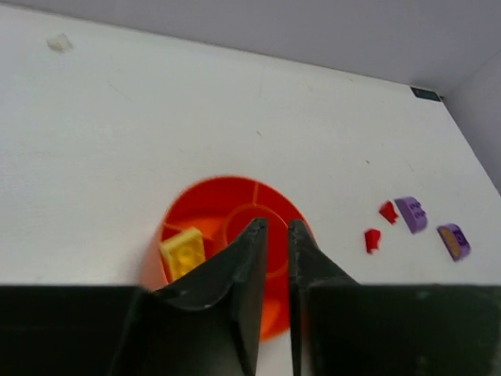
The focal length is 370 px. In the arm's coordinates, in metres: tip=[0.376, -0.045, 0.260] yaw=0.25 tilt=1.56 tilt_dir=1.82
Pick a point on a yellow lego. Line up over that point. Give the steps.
Yellow lego: pixel (181, 251)
Spot straight below the gripper: (143, 357)
Offset right in the picture ≈ -0.007 m, ignoring height (the point only appears right of the landing spot because of the viewpoint)
Offset up in the picture ≈ 0.054 m
Picture right, in the arm's axes = (cos(yaw), sin(yaw)) = (cos(0.25), sin(0.25)) = (0.969, 0.247)
Picture up, in the arm's axes = (-sin(yaw), cos(yaw)) = (-0.247, 0.969)
Move = offset right × picture right + offset up × picture up = -0.007 × (0.969, 0.247) + 0.054 × (-0.247, 0.969) = (-0.020, 0.051) m
Target = tip + move = (0.376, -0.045) + (-0.020, 0.051) = (0.356, 0.006) m
Distance to move = √((-0.020)² + 0.051²) = 0.055 m
Lined up to begin with (within 0.02 m)? 0.055 ≥ 0.02, so no
